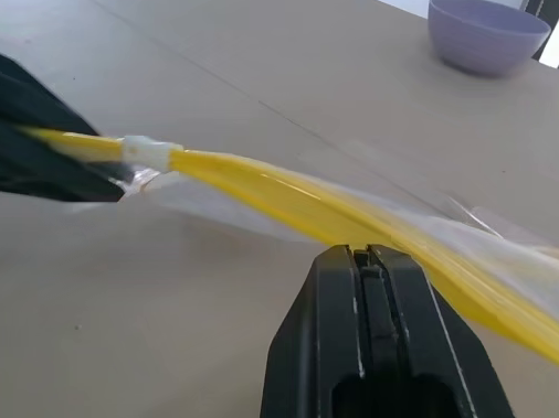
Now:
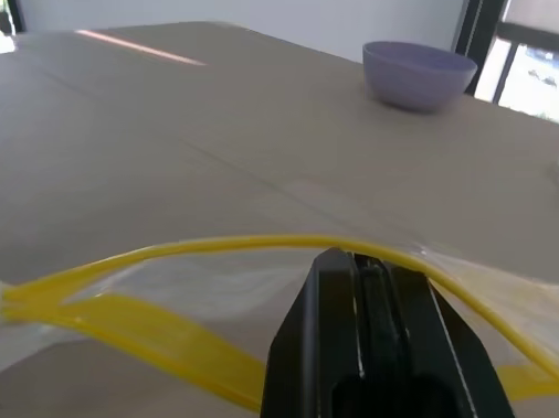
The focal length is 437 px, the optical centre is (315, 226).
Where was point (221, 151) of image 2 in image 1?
[277, 102]
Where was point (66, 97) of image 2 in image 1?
[126, 35]
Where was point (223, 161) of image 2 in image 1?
[279, 112]
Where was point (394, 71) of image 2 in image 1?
[461, 29]
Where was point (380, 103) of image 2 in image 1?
[441, 62]
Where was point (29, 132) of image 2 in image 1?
[91, 69]
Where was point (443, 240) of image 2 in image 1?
[497, 213]
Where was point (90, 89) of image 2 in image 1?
[148, 28]
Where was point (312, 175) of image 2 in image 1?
[366, 134]
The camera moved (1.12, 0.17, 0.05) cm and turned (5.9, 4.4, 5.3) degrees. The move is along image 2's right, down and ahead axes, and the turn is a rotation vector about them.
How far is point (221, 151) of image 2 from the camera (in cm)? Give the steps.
In image 1: (277, 102)
Lens distortion: small
Without the rotation = (277, 102) rotated by (-5.9, -4.4, -5.3) degrees = (235, 154)
Disparity in x = 235 - 221 = 14 px
Pixels from centre = 235 - 315 = -80 px
Depth = (focal length * move right - pixels from centre * move ahead) / disparity = (437 * 1.12 - (-80) * 0.05) / 14 = (489.44 - (-4)) / 14 = 493.44 / 14 = 35.2 cm
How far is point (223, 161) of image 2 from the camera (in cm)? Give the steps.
In image 1: (279, 112)
Lens distortion: small
Without the rotation = (279, 112) rotated by (-5.9, -4.4, -5.3) degrees = (238, 163)
Disparity in x = 238 - 223 = 15 px
Pixels from centre = 238 - 315 = -77 px
Depth = (focal length * move right - pixels from centre * move ahead) / disparity = (437 * 1.12 - (-77) * 0.05) / 15 = (489.44 - (-3.85)) / 15 = 493.29 / 15 = 32.9 cm
